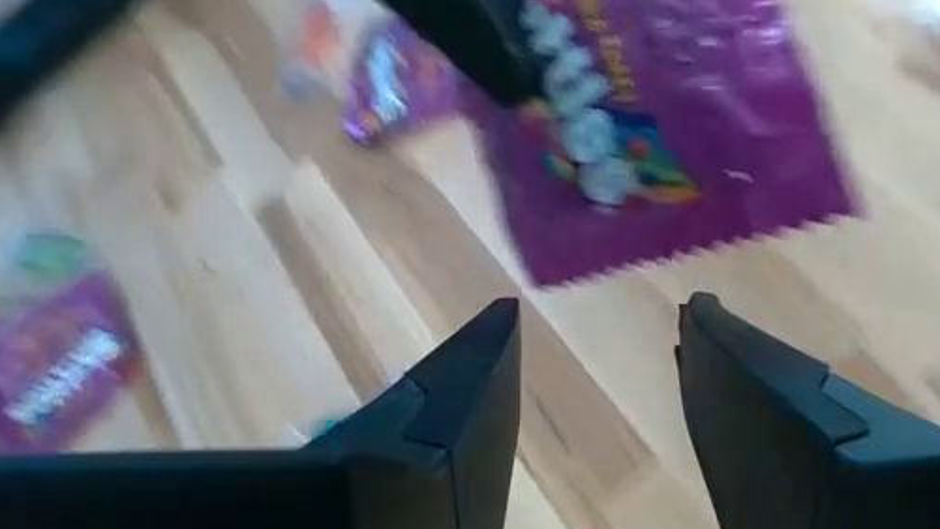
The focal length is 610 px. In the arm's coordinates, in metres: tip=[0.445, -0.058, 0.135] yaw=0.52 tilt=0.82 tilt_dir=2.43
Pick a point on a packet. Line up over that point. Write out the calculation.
Packet: at (659, 68)
Spot straight below the gripper: (695, 406)
Offset right in the image ~ 0.016 m, after correcting for the viewing angle (in raw pixels, the point is left of the landing spot)
Offset up in the image ~ 0.039 m
Image right, in the arm's axes = (cos(yaw), sin(yaw)) = (cos(0.52), sin(0.52)) = (0.868, 0.497)
Image up, in the arm's axes = (-sin(yaw), cos(yaw)) = (-0.497, 0.868)
Move = offset right * image right + offset up * image up = 0.016 * (0.868, 0.497) + 0.039 * (-0.497, 0.868) = (-0.005, 0.042) m
Target = tip + move = (0.445, -0.058) + (-0.005, 0.042) = (0.440, -0.016) m
Distance to move = sqrt((-0.005)**2 + 0.042**2) = 0.042 m
Lined up already (within 0.02 m)? 0.042 >= 0.02, so no
